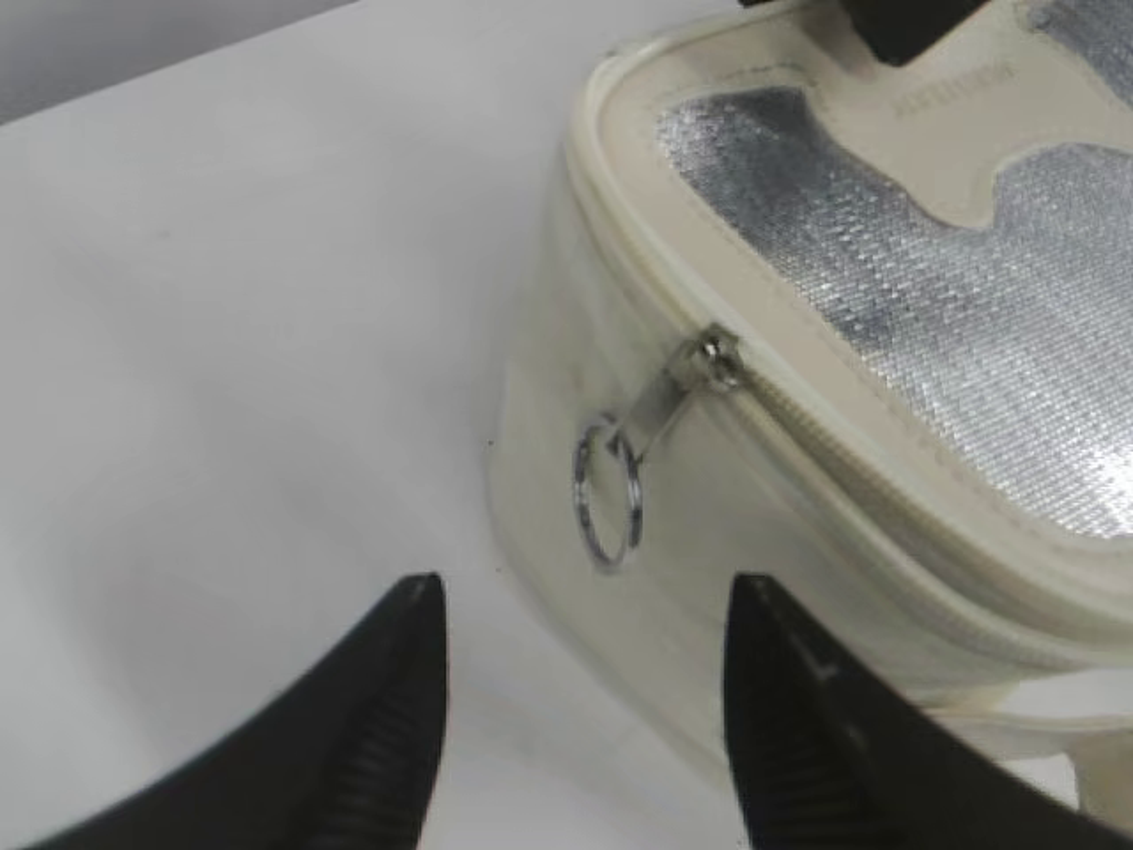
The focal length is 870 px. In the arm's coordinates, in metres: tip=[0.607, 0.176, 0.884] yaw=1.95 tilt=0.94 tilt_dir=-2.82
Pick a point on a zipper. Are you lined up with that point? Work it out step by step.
Zipper: pixel (717, 360)
Where the gripper would land if lowered vertically: (535, 783)
Error right in the image ≈ 0.022 m
Error up in the image ≈ 0.044 m
Image right, in the arm's axes = (cos(yaw), sin(yaw)) = (cos(1.95), sin(1.95)) = (-0.370, 0.929)
Image up, in the arm's axes = (-sin(yaw), cos(yaw)) = (-0.929, -0.370)
Move = error right × image right + error up × image up = 0.022 × (-0.370, 0.929) + 0.044 × (-0.929, -0.370) = (-0.049, 0.004) m
Target = tip + move = (0.607, 0.176) + (-0.049, 0.004) = (0.558, 0.180) m
Distance to move = √((-0.049)² + 0.004²) = 0.049 m
Lined up (within 0.02 m)? 0.049 ≥ 0.02, so no
